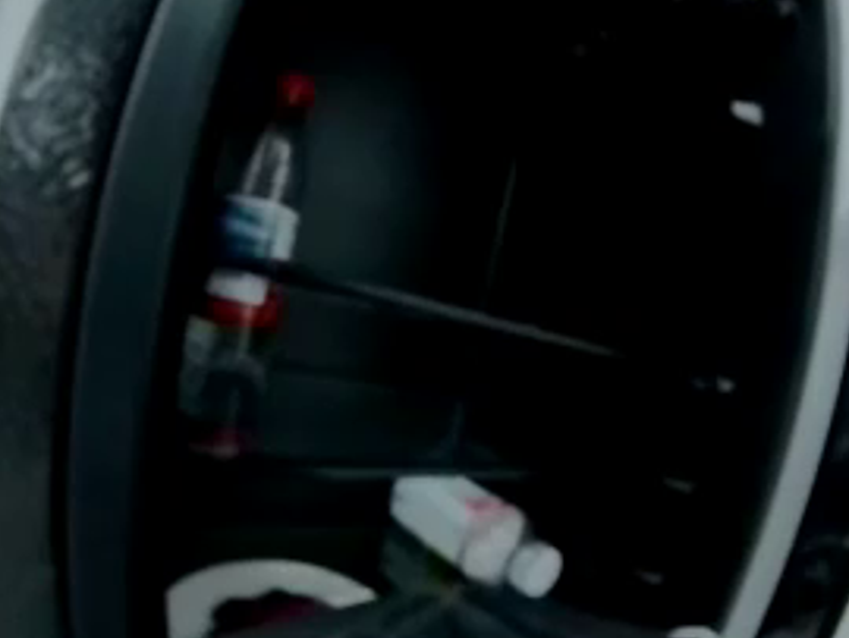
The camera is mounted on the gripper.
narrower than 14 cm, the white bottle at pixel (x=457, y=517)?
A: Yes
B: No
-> A
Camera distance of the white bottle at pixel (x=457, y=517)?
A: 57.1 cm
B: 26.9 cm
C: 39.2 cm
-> C
